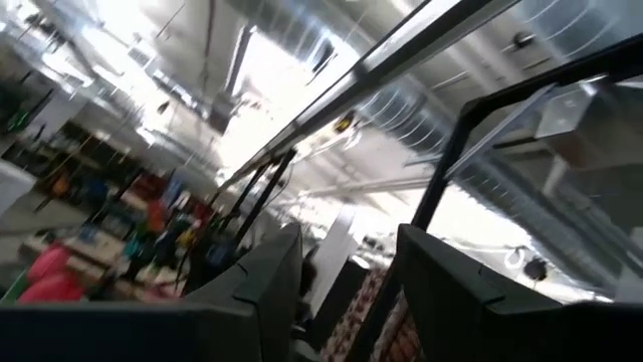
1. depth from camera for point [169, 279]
about 1842 millimetres
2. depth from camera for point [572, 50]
about 1366 millimetres
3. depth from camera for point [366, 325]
about 723 millimetres
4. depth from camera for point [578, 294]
about 3506 millimetres
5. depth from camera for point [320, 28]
about 2212 millimetres
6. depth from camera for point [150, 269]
about 1803 millimetres
